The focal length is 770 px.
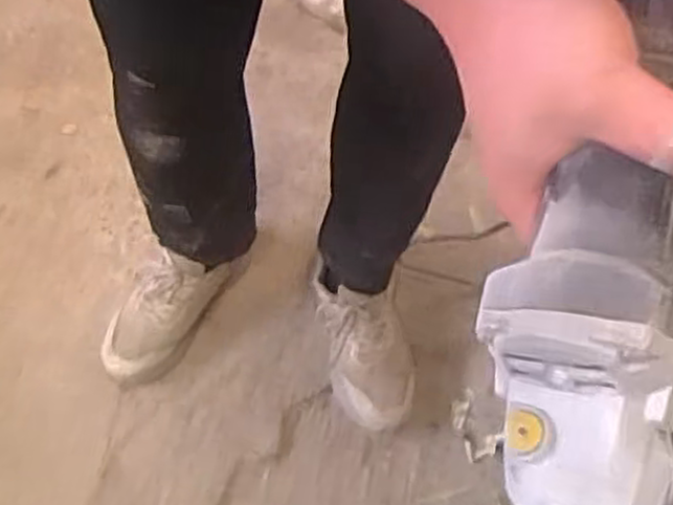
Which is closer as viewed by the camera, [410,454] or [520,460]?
[520,460]

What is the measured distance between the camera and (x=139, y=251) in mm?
1174

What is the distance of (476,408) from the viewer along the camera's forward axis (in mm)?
1066

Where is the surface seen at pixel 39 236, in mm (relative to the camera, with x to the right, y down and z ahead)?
(-470, -25, 1183)

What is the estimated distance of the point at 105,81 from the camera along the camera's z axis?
54.23 inches

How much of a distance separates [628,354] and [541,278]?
0.04 m

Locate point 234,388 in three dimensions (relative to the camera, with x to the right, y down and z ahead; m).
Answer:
(-0.144, 0.188, 1.061)

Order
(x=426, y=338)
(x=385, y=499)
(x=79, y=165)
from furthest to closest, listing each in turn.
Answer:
(x=79, y=165), (x=426, y=338), (x=385, y=499)

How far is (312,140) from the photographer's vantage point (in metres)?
1.31

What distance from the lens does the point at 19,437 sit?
98.8 centimetres

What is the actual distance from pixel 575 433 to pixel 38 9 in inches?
56.58

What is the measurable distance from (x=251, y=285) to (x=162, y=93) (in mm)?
534

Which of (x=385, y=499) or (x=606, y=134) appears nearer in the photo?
(x=606, y=134)

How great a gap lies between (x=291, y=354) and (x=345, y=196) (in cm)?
27.2

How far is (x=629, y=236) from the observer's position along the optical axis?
285mm

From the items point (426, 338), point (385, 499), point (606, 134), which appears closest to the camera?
point (606, 134)

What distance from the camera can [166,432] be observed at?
3.319 ft

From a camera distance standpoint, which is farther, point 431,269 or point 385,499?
point 431,269

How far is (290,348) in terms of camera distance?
3.594 ft

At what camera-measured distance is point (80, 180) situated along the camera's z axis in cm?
125.9

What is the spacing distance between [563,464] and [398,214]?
666mm

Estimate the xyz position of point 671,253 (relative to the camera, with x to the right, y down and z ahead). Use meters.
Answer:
(0.118, 0.000, 0.287)

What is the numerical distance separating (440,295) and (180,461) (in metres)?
0.46
